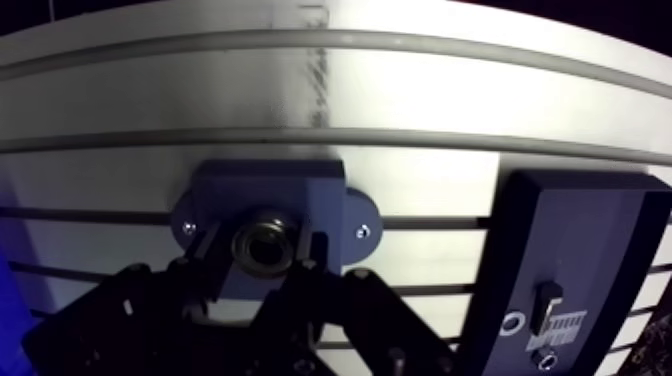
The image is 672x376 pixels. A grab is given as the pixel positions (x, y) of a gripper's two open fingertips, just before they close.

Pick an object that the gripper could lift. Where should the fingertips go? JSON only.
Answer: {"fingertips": [[520, 313], [559, 305]]}

